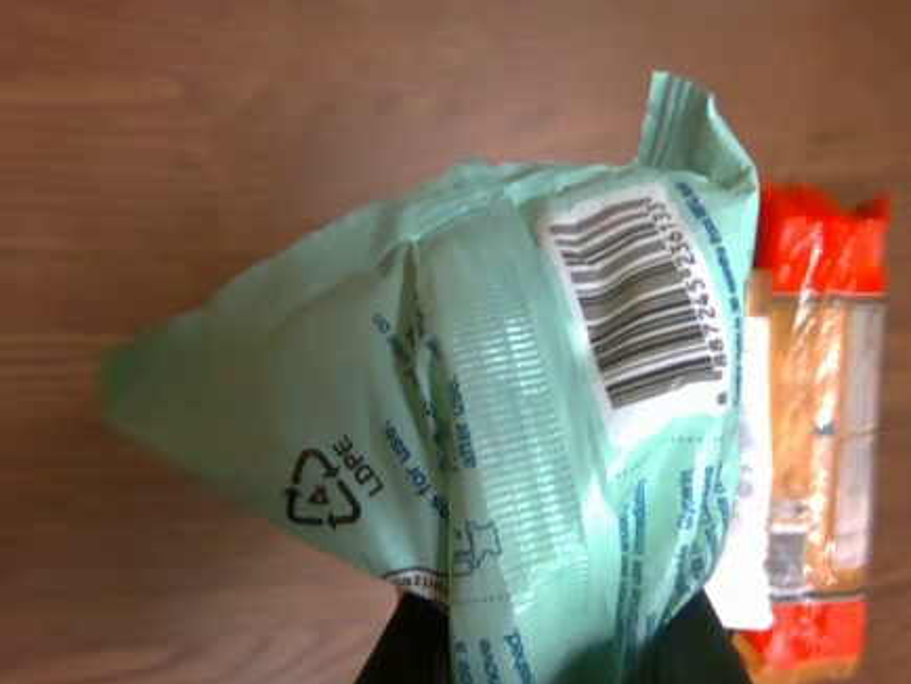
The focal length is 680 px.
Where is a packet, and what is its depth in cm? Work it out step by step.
Position in the image: (819, 250)
Edges: (799, 682), (821, 194)
Apparent span = sqrt((821 - 799)^2 + (682 - 194)^2) = 488 px
Real span: about 30.2 cm
Depth = focal length * real span / apparent span = 680 * 30.2 / 488 = 42.1 cm
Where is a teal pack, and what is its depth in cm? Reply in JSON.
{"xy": [446, 387], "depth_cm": 7.0}
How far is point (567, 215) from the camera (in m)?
0.078
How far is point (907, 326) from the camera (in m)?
0.447
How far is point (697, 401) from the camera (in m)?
0.074
